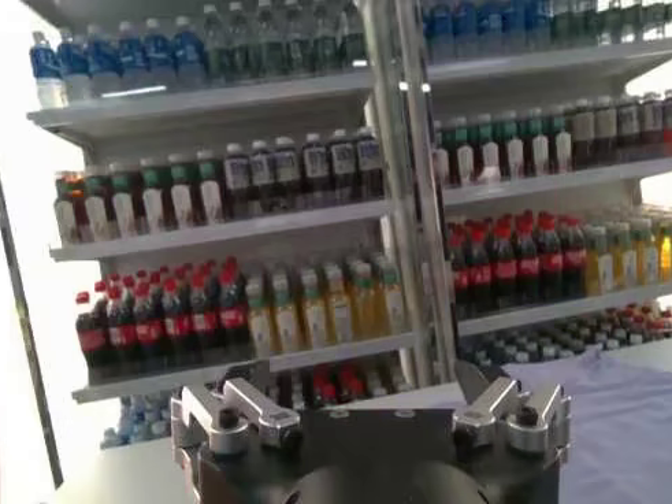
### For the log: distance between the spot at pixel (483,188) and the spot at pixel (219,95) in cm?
~73.7 cm

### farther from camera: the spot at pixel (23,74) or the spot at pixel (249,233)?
The spot at pixel (23,74)

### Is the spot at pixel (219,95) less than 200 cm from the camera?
Yes

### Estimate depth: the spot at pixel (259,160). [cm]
~117.8 cm

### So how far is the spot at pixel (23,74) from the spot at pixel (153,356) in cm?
~111.3 cm

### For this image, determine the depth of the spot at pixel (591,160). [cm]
~131.0 cm

